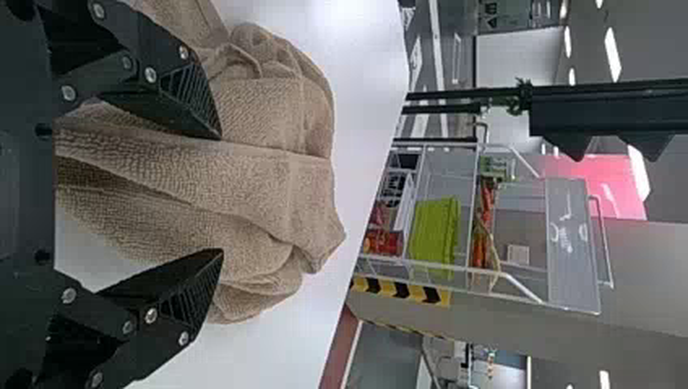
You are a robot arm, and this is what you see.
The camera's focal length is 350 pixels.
What's the distance between point x=51, y=211 and point x=511, y=78, in centimetres?

1068cm

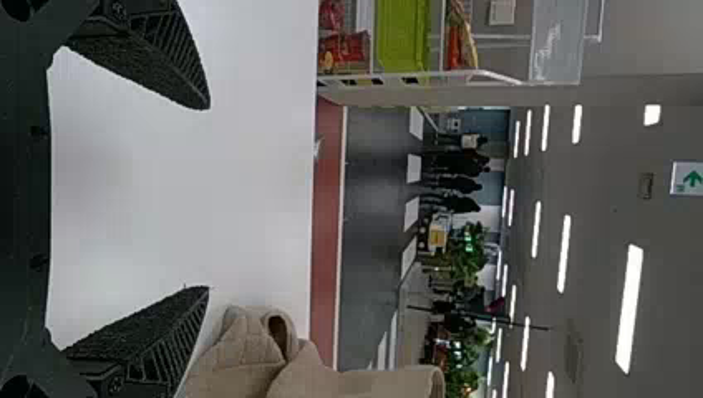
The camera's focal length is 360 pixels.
What's the distance between point x=344, y=282 and point x=382, y=244, in centimetres?

156cm

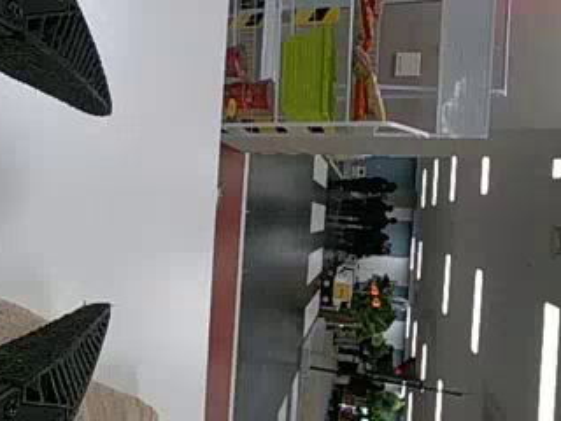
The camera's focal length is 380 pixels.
What's the distance between point x=248, y=86 and point x=144, y=83, in centimetres?

129cm

